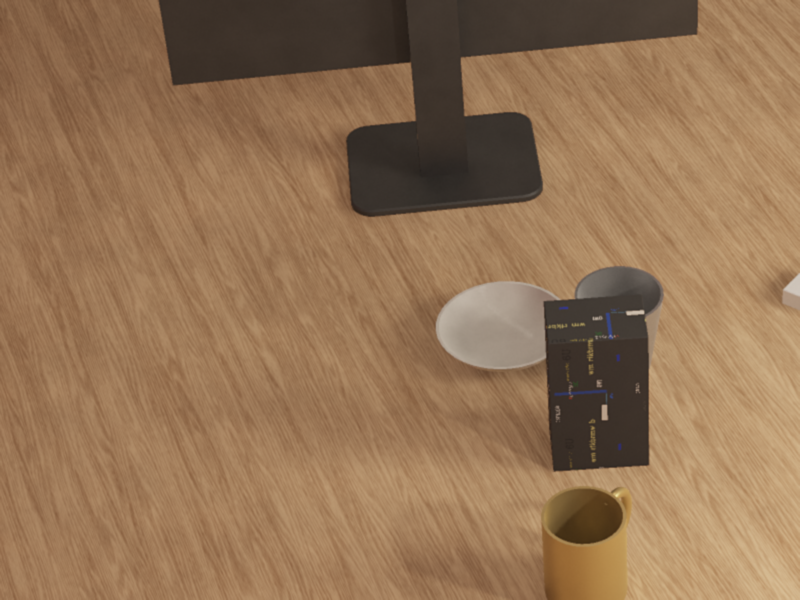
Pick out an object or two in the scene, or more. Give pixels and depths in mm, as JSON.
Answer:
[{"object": "monitor", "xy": [434, 47], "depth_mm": 2491}, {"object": "mug", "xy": [586, 526], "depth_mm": 2106}]

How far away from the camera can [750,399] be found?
90.10 inches

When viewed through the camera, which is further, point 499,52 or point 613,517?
point 499,52

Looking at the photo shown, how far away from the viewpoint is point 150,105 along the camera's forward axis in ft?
9.102

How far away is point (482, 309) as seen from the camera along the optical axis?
2411 millimetres

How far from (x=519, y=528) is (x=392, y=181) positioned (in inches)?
22.41

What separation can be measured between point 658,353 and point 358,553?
407 mm

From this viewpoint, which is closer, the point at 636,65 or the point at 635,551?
the point at 635,551

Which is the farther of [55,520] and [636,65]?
[636,65]

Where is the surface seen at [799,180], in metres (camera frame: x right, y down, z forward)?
(0.452, -0.135, 2.562)

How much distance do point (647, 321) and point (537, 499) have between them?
0.707 feet

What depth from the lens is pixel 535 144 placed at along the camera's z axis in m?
2.638

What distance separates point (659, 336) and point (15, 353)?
2.253 feet

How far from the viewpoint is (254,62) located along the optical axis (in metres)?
2.521

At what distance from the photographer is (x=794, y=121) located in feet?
8.693

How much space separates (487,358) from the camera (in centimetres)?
236.1

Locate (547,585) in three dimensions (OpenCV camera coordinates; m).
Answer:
(0.136, 0.263, 2.086)

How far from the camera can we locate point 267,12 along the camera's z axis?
8.138 ft
